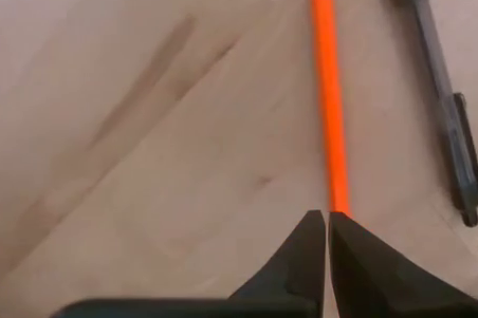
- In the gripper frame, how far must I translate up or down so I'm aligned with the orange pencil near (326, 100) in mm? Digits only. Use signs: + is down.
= -35
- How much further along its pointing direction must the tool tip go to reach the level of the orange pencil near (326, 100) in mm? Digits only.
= 41
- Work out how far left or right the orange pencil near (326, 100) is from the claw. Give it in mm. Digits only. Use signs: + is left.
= -6
